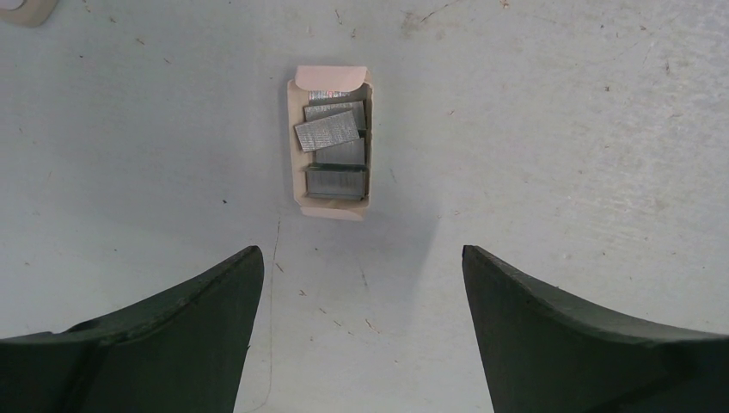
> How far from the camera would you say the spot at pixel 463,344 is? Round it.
20 centimetres
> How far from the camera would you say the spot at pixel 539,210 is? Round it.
16 centimetres
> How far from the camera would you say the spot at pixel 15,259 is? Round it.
25 centimetres
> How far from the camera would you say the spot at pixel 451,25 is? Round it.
14 centimetres
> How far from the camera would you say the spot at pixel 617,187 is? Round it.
15 centimetres
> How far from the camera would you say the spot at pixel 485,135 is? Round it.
16 centimetres
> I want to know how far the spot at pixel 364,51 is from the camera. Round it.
15 centimetres
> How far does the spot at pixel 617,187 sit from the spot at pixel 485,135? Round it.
6 centimetres
